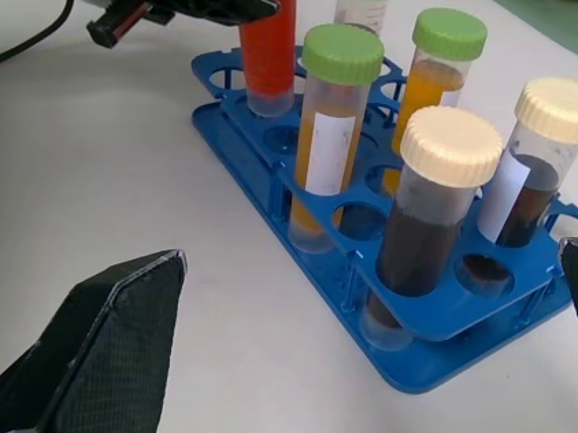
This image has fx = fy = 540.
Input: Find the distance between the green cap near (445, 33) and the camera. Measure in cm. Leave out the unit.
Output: 24.6
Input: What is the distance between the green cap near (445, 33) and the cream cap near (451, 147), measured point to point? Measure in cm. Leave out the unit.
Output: 9.3
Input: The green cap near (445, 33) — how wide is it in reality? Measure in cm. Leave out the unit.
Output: 3.3
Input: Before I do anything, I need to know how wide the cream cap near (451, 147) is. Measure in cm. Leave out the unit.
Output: 3.3
